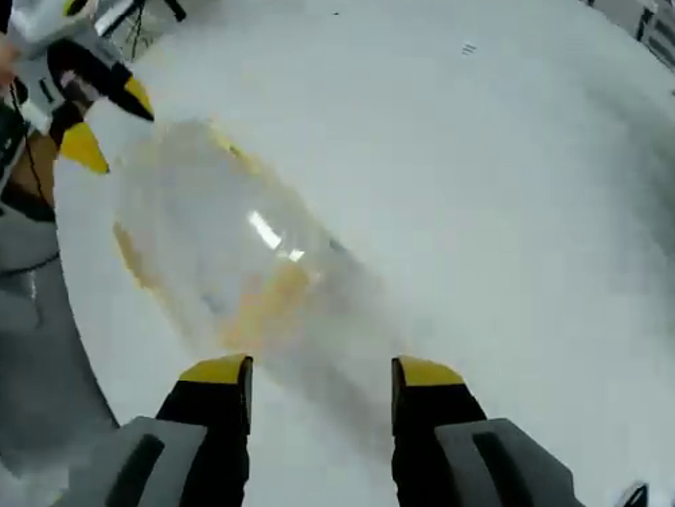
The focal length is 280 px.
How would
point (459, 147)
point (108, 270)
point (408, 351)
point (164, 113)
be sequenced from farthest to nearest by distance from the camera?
point (164, 113), point (108, 270), point (459, 147), point (408, 351)

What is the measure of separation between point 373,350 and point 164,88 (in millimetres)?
493

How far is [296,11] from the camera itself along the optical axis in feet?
1.153

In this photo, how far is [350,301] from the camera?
0.204 metres

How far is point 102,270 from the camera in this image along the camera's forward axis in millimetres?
268

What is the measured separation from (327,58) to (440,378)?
34.8 centimetres

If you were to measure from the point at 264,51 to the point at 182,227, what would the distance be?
27.5 cm

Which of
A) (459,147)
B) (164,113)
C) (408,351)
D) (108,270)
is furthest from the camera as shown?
(164,113)

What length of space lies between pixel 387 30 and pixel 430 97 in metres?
0.152

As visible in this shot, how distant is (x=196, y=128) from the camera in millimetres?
295

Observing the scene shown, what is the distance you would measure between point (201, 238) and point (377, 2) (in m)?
0.446

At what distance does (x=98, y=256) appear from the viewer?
0.908 feet

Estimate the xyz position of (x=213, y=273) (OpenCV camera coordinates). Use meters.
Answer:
(-0.108, 0.019, 0.233)

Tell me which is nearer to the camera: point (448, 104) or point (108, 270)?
point (448, 104)

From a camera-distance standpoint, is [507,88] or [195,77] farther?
[195,77]

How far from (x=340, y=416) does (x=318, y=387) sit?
2.7 cm

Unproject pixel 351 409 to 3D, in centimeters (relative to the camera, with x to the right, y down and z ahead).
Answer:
(1.2, 11.1, 18.1)

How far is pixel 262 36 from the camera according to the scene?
33.8 cm

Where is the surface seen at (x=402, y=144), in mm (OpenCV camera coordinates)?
(59, -95, 233)

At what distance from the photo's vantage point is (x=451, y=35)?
27.2 cm

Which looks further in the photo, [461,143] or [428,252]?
[461,143]

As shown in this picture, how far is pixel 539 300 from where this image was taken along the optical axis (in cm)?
17.3

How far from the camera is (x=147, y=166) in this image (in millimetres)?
297
